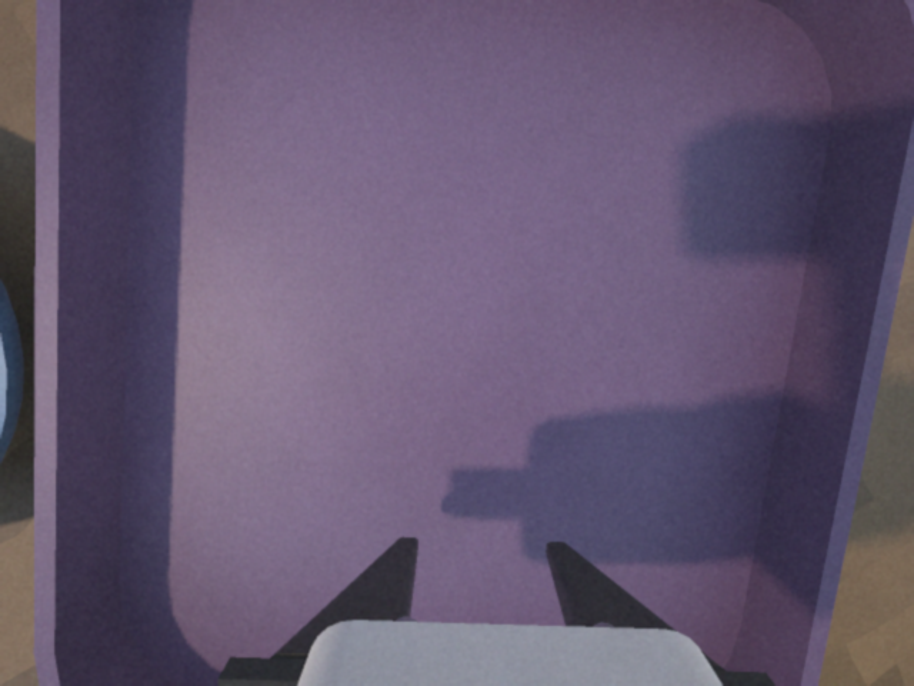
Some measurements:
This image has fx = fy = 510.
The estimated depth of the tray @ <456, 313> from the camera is 15.9 centimetres.
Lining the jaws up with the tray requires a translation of 0.7 centimetres to the left and 6.5 centimetres up.
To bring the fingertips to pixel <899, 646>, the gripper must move 15.4 centimetres to the right, 5.7 centimetres down and 2.9 centimetres forward.
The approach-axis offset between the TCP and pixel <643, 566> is 2.3 centimetres.
